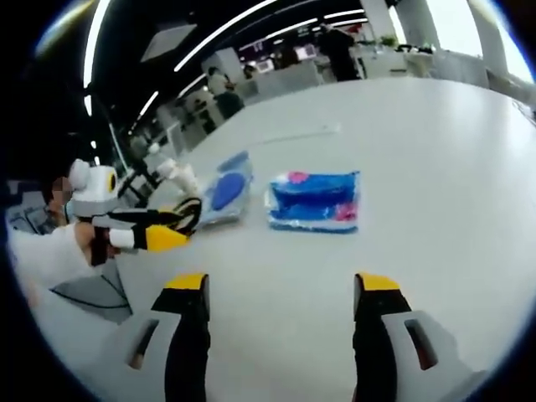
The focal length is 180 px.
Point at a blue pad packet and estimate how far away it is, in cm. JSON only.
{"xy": [304, 201], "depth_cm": 24.9}
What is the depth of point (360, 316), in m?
0.065
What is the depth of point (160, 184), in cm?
69.8
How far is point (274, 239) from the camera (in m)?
0.242
